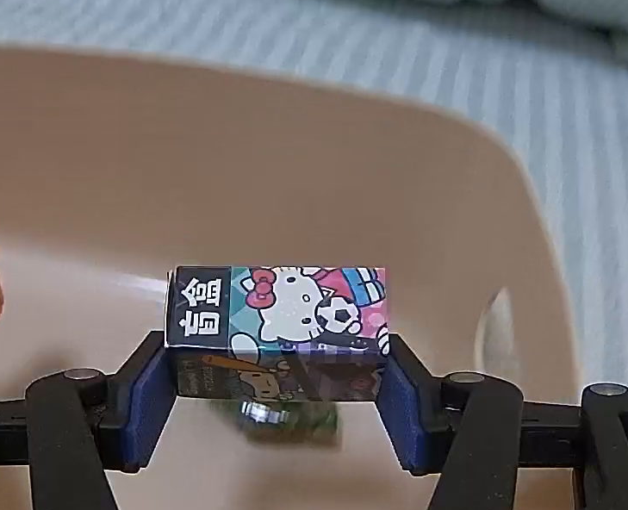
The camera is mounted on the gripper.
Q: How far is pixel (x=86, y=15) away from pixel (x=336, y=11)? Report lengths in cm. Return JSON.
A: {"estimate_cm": 23.0}
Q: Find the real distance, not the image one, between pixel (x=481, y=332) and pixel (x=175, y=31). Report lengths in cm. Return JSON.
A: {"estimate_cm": 39.3}
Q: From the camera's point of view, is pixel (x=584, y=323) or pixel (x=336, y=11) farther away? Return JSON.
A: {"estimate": "pixel (x=336, y=11)"}
